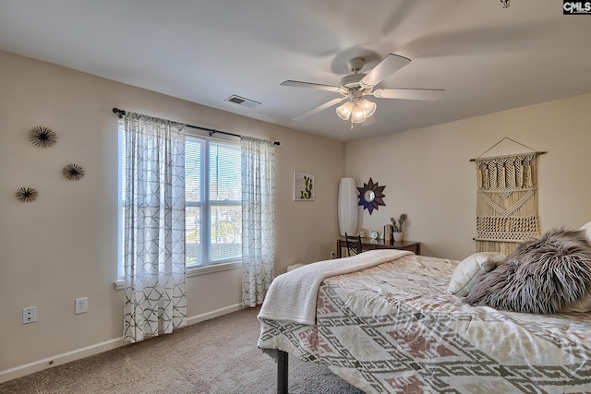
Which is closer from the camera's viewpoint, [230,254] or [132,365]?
[132,365]

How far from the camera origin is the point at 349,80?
2.14 meters

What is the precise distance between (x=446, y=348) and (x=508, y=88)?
8.71ft

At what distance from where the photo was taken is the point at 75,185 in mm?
2365

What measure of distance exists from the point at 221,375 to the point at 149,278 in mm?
1147

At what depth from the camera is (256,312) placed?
3373 millimetres

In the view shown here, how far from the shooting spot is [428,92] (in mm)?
2016

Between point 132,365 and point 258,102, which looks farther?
point 258,102

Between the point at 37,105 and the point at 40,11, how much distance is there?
851mm

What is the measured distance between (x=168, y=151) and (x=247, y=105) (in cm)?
101

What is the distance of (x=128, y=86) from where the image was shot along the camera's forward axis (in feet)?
8.76

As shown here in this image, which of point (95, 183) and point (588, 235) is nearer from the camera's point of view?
point (588, 235)

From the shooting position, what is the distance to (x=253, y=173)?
356cm

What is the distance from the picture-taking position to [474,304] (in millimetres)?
1421

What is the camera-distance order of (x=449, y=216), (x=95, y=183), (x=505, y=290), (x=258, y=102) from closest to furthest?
(x=505, y=290) < (x=95, y=183) < (x=258, y=102) < (x=449, y=216)

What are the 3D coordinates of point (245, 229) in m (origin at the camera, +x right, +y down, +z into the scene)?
(-0.63, 0.40, 3.49)

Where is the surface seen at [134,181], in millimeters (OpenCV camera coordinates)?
(-1492, -145, 2602)

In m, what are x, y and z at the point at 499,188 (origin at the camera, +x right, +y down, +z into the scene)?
(2.45, -0.10, 3.39)

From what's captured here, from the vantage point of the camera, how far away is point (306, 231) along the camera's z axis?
4336 millimetres

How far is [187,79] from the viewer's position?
256 centimetres

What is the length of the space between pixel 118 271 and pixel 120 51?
73.8 inches

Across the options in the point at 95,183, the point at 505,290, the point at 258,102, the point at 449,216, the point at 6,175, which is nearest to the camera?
the point at 505,290

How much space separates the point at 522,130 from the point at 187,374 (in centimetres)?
420
